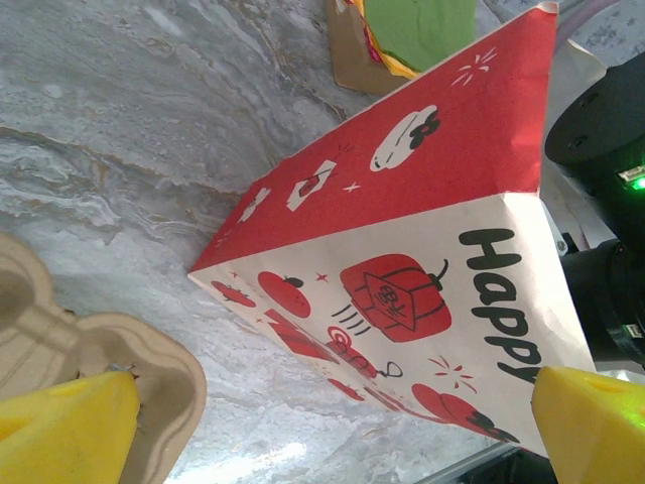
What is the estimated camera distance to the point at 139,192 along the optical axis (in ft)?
1.005

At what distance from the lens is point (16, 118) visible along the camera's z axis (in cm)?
26.7

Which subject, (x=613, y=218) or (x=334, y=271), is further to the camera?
(x=334, y=271)

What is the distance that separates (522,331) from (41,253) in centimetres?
29.1

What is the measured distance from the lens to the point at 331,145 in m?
0.241

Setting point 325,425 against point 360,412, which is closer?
point 325,425

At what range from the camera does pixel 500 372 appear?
160 millimetres

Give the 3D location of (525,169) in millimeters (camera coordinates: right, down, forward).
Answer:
(55, -20, 109)

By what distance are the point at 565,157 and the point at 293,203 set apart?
5.41 inches

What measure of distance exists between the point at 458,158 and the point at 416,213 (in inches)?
0.90

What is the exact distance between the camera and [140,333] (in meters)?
0.244

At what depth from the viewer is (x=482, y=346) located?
0.512 ft

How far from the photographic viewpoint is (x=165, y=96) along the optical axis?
0.330 meters

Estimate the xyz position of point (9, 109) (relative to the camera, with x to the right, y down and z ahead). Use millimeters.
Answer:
(-216, -90, 265)

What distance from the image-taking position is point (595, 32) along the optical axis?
743 mm

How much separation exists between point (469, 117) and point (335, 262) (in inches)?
3.22

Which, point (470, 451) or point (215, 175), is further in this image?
point (470, 451)
